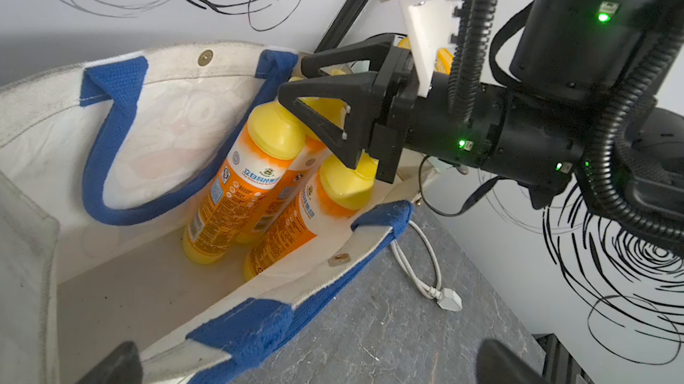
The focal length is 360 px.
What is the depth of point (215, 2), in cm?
55.8
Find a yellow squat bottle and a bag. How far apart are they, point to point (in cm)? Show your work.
Yellow squat bottle: pixel (270, 140), depth: about 29.1 cm
Bag: pixel (74, 163), depth: about 23.8 cm
Gap in the image plane: about 12.6 cm
Depth gap = 29.1 - 23.8 = 5.3 cm
Straight-line distance = sqrt(gap in the image plane^2 + depth gap^2) = sqrt(12.6^2 + 5.3^2) = 13.7 cm
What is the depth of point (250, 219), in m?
0.38
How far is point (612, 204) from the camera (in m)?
0.21
